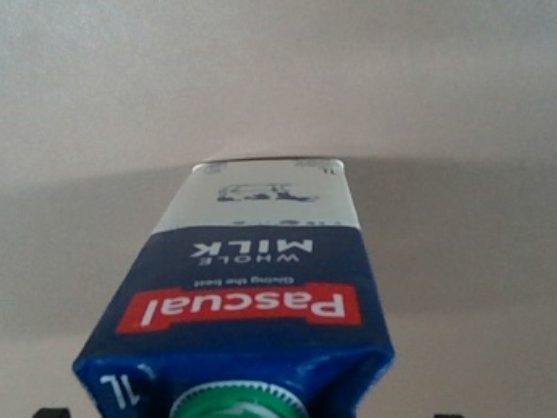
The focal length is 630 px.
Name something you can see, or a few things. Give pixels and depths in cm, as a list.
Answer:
- milk [255,303]: 15.0 cm

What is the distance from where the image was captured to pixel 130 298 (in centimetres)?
15.8

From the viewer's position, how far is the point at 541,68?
0.296 m

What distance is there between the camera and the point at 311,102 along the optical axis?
0.992 feet

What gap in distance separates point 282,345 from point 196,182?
0.147 meters

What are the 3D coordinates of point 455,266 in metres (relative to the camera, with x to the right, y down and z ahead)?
(0.093, 0.030, 0.326)

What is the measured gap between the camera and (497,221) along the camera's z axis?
0.319 m

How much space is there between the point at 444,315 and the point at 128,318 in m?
0.226

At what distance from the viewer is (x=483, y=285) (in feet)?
1.079

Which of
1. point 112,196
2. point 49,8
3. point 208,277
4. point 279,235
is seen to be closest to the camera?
point 208,277

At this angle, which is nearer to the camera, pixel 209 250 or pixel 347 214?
pixel 209 250

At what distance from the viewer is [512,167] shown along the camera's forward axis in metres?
0.310

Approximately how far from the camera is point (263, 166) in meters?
0.289

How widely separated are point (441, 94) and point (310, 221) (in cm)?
13.2

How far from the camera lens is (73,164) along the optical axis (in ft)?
1.027

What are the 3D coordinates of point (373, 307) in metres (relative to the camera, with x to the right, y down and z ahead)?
(0.023, 0.023, 0.149)

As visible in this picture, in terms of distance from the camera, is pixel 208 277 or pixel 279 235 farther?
pixel 279 235

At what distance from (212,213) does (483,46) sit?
0.533ft
